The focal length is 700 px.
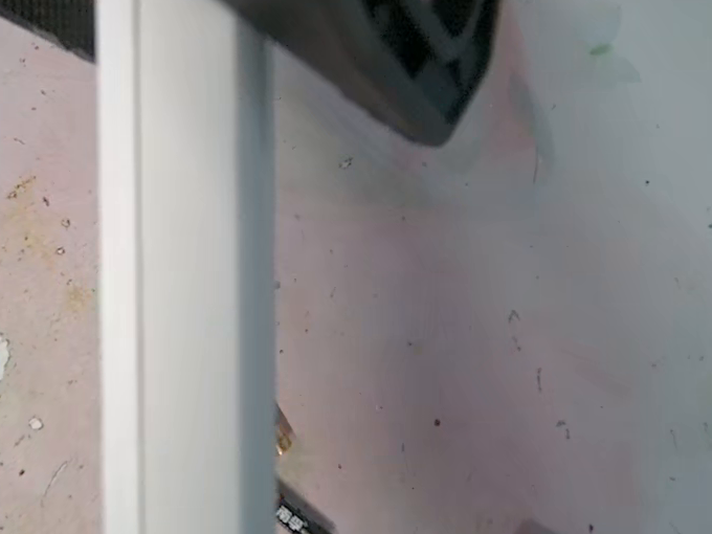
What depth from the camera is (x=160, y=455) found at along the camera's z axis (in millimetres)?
56

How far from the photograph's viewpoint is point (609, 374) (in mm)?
395

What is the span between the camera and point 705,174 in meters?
0.440

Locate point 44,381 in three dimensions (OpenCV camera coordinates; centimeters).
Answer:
(-12.1, 4.3, 25.8)

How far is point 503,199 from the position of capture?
0.373 metres

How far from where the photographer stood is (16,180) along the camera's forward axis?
10.13 inches

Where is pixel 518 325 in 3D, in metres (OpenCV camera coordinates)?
(0.072, 0.025, 0.371)

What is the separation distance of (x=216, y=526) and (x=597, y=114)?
385 mm

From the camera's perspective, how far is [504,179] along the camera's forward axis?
37.5cm

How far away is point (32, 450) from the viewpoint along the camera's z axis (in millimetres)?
254

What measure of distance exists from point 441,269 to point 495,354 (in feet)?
0.151

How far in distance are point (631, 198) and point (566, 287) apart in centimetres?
6.3

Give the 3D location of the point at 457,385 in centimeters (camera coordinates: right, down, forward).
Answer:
(4.2, 5.0, 35.0)

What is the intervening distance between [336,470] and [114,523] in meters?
0.268

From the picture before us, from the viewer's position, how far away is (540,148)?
387 millimetres

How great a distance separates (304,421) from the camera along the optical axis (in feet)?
1.021
